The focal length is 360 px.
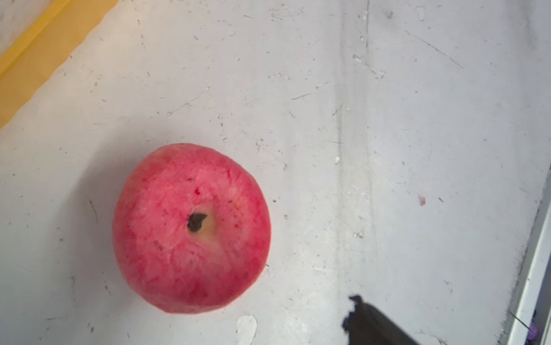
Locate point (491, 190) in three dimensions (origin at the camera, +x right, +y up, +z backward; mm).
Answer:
(126, -7, -267)

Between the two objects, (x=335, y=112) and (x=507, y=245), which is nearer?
(x=335, y=112)

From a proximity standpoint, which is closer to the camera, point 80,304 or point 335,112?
point 80,304

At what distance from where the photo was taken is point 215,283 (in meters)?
0.143

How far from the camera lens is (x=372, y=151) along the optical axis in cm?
24.7

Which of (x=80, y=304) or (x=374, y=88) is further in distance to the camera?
(x=374, y=88)

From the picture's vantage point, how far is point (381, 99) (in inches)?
9.99

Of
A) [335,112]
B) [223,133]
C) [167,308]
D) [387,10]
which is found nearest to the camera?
[167,308]

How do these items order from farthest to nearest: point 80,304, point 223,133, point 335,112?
point 335,112 → point 223,133 → point 80,304

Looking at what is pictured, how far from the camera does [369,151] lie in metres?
0.246

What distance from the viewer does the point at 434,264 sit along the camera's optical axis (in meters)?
0.249

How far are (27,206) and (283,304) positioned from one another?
0.504ft

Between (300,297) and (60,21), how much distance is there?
0.619 feet

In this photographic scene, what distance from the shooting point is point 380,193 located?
245 mm

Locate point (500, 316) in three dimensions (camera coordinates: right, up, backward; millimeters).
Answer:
(120, -73, -258)

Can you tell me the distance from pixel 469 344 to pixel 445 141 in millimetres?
108

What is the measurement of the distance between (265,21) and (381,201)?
127 millimetres

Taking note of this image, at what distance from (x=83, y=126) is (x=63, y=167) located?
2.5cm

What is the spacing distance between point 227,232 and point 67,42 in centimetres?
13.0

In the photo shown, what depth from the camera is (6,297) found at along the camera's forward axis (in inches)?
6.73

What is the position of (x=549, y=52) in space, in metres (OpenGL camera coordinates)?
(0.179, 0.080, -0.296)

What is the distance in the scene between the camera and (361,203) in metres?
0.240

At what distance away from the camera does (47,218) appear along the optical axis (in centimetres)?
18.1
